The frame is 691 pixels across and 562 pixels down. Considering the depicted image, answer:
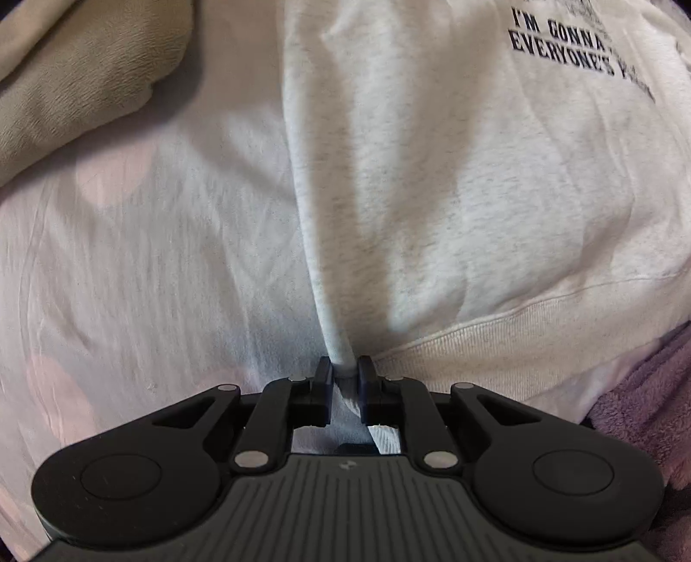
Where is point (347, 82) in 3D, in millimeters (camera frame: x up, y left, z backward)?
(89, 0, -120)

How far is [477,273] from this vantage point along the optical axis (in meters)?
0.139

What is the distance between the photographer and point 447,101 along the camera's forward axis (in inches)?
4.93

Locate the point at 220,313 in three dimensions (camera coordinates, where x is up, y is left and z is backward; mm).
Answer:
(-13, 60, -144)

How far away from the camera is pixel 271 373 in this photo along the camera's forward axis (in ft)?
0.486

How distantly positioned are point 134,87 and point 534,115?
0.203 meters

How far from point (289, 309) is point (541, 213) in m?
0.131

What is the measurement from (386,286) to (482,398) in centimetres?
6.4

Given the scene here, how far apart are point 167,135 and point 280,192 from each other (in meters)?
0.075

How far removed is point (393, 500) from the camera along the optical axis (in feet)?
0.159

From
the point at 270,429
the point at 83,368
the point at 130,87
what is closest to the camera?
the point at 270,429

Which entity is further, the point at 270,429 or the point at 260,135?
the point at 260,135

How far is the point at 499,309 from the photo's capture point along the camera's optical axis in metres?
0.139

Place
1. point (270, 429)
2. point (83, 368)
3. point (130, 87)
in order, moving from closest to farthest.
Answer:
point (270, 429), point (130, 87), point (83, 368)

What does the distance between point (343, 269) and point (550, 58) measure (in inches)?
7.07

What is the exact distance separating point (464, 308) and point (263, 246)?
0.097 meters

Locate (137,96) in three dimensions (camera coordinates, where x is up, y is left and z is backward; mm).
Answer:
(94, 104, -113)

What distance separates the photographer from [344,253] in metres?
0.132

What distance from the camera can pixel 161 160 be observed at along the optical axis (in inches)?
5.45

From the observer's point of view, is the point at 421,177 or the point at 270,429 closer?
the point at 270,429

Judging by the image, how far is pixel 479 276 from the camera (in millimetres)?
139

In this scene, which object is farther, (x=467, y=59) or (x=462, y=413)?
(x=467, y=59)

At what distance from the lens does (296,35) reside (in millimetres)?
114
